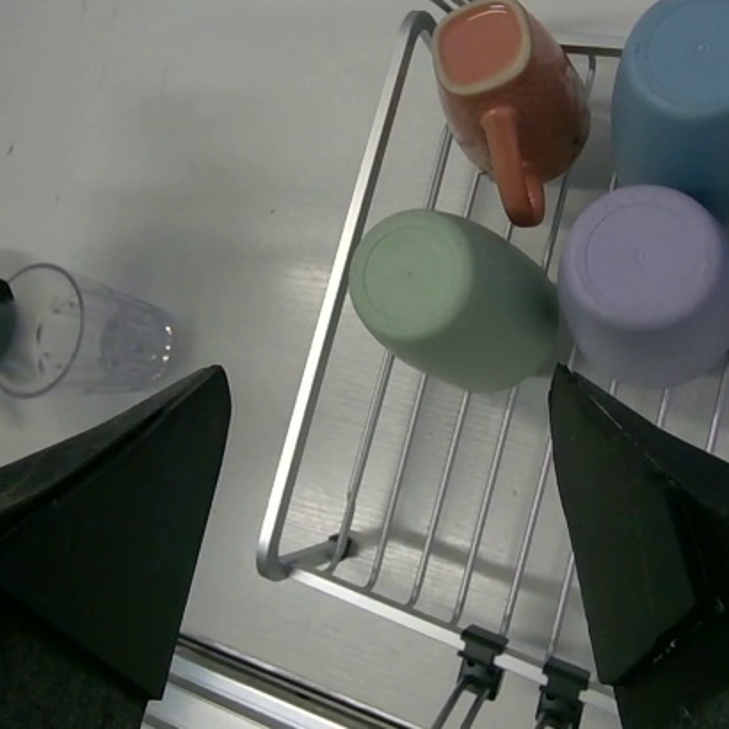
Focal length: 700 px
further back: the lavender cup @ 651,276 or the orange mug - the orange mug
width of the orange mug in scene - 6.1 cm
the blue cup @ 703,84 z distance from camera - 24.3 cm
